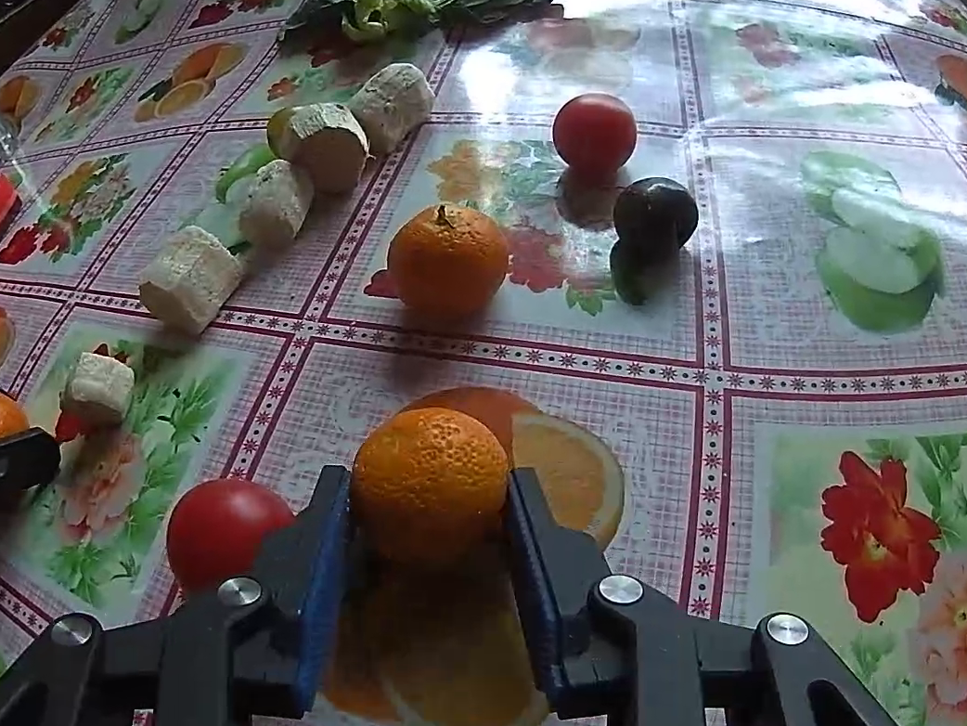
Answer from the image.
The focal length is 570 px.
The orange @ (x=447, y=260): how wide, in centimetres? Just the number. 3.5
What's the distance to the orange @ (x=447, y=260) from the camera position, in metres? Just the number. 0.156
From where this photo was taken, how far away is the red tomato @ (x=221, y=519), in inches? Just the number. 4.5
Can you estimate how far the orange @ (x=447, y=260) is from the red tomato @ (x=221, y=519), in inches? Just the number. 3.5
